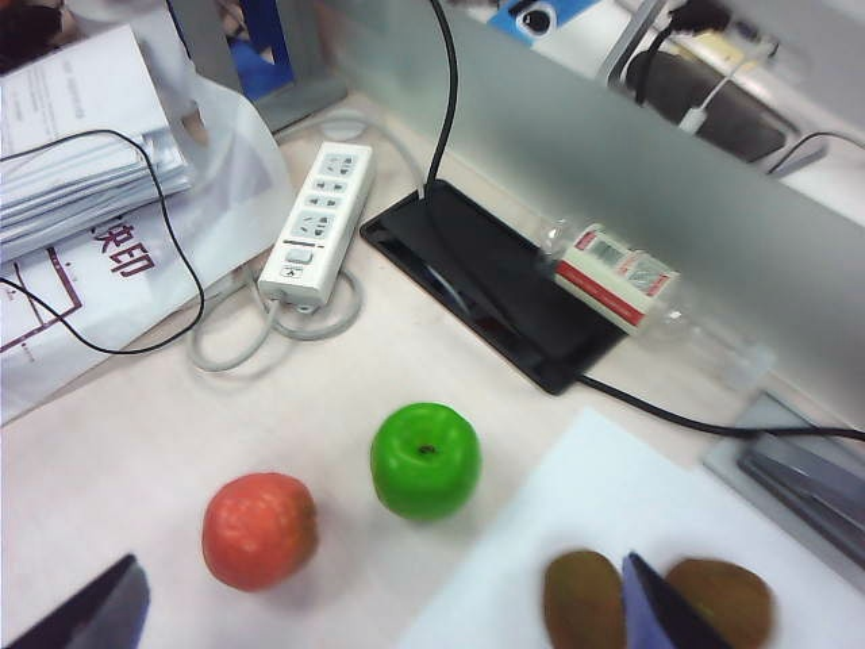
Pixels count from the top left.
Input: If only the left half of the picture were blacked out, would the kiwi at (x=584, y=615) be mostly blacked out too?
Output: no
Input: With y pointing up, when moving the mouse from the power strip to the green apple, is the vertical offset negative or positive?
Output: negative
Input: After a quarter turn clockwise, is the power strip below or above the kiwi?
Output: above
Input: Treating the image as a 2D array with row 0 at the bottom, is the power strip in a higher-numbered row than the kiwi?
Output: yes
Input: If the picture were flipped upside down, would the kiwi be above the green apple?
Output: yes
